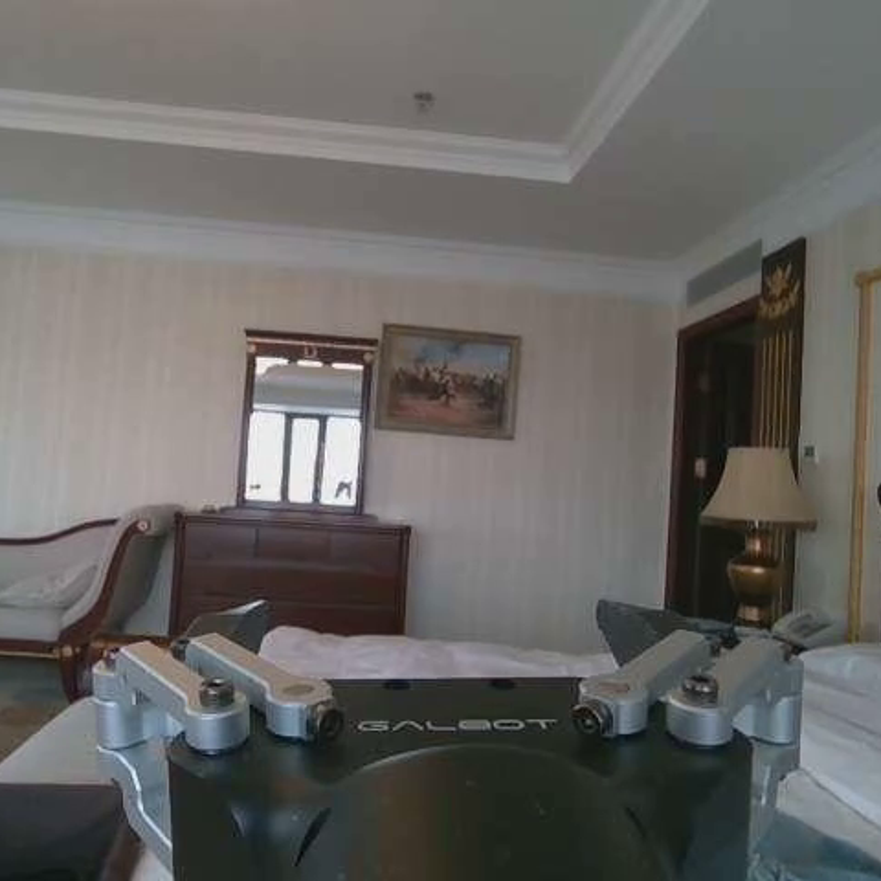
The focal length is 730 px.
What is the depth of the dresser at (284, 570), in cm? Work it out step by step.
True size ≈ 112.8 cm
Edges: (175, 570), (407, 572)
Size in the image = √((407 - 175)² + (572 - 570)²) = 232 px
Depth = focal length × true size / size in the image = 730 × 112.8 / 232 = 354.9 cm
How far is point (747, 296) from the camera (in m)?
3.54
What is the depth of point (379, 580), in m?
3.58
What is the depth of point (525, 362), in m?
4.18
